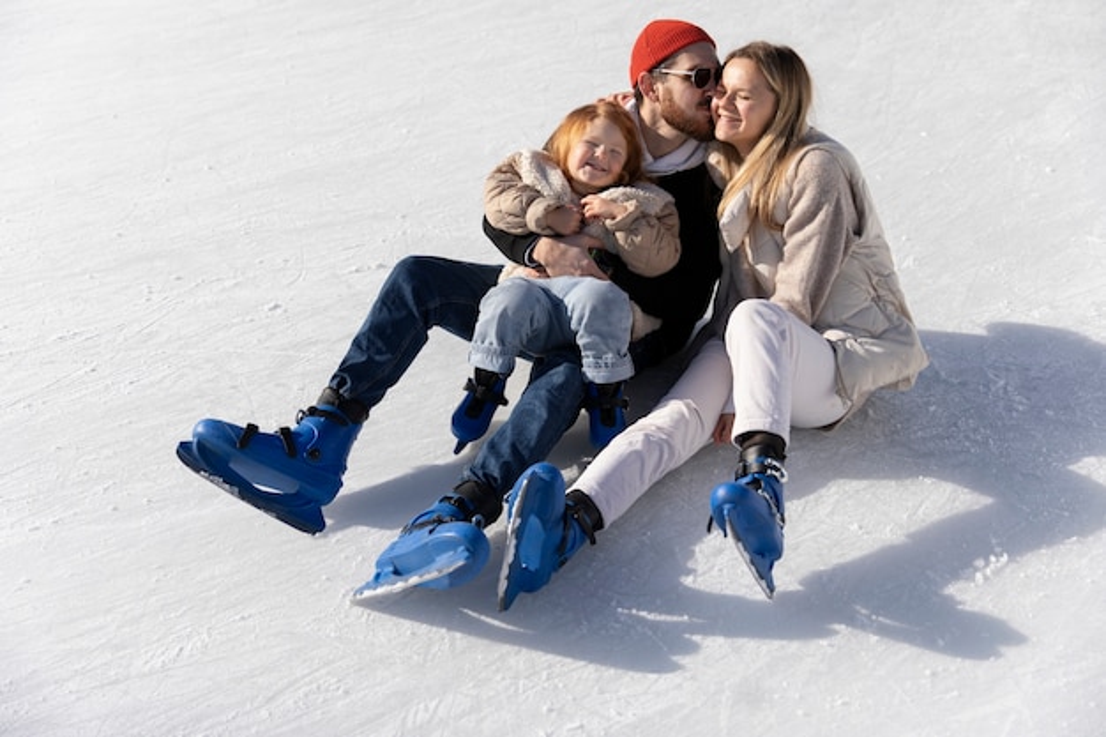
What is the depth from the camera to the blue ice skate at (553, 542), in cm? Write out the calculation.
Edge pixels: (537, 463), (537, 591)
Physical size across the line of sight ~ 23.9 cm
Size in pixels = 591 - 463 = 128 px
Focal length ~ 1360 px
Distance = focal length * physical size / size in pixels = 1360 * 23.9 / 128 = 253.9 cm
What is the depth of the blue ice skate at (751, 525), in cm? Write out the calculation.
Edge pixels: (779, 435), (765, 594)
Physical size across the line of sight ~ 28.7 cm
Size in pixels = sqrt((779 - 765)**2 + (594 - 435)**2) = 160 px
Distance = focal length * physical size / size in pixels = 1360 * 28.7 / 160 = 243.9 cm
